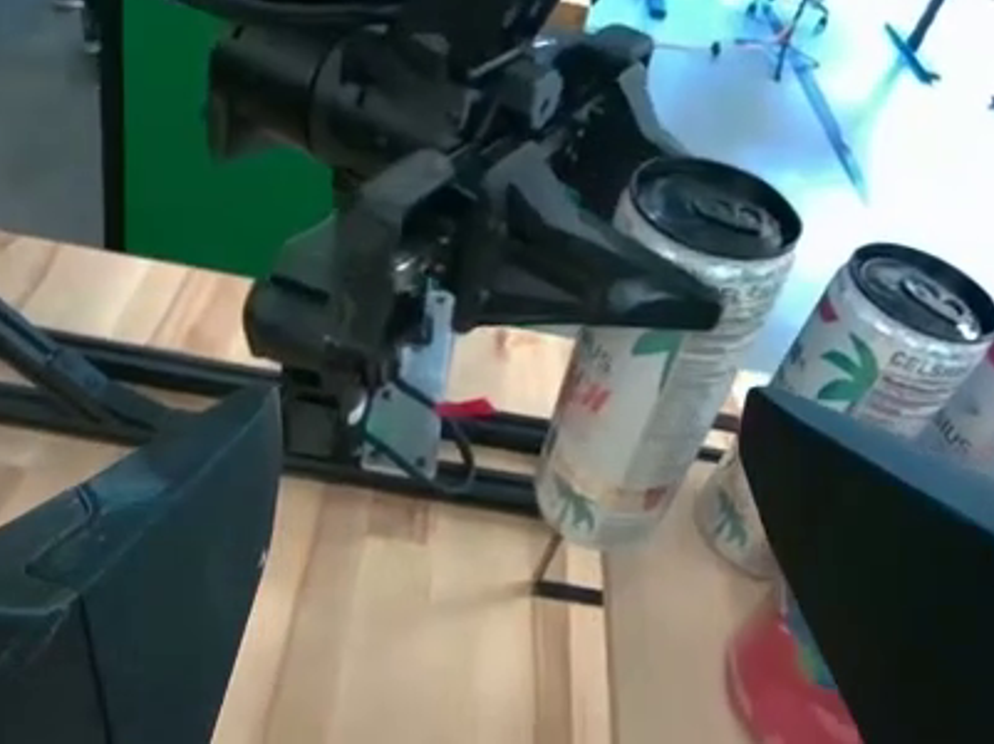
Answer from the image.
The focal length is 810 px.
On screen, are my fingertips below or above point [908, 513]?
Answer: above
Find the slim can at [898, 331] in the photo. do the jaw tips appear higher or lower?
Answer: lower
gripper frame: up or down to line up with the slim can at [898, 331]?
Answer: down
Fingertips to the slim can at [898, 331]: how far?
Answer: 21.9 centimeters
